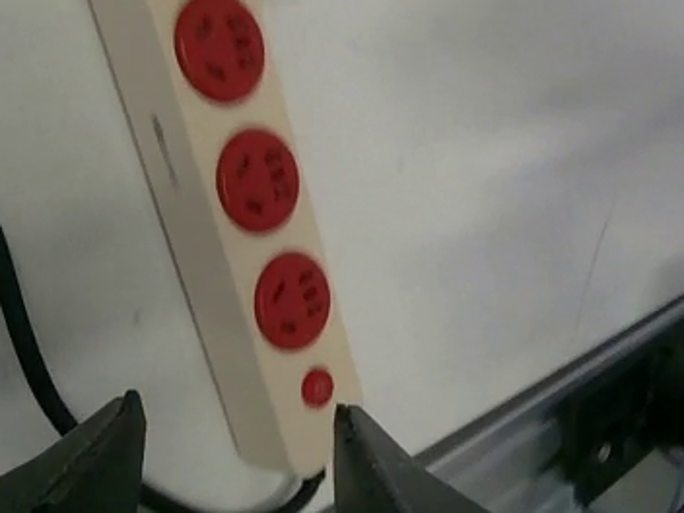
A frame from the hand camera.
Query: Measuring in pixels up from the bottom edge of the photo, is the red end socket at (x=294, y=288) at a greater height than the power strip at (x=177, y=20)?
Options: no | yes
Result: no
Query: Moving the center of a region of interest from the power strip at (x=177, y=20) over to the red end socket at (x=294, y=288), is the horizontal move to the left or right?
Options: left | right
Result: right
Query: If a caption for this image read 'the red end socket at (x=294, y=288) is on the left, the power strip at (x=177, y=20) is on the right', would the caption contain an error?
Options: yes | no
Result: yes
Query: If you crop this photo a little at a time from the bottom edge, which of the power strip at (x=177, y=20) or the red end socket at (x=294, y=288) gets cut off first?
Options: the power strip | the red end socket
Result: the red end socket
